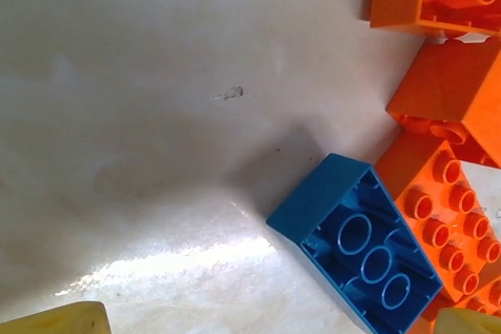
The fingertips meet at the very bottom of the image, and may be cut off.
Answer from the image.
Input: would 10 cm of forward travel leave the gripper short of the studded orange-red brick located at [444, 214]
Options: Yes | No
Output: No
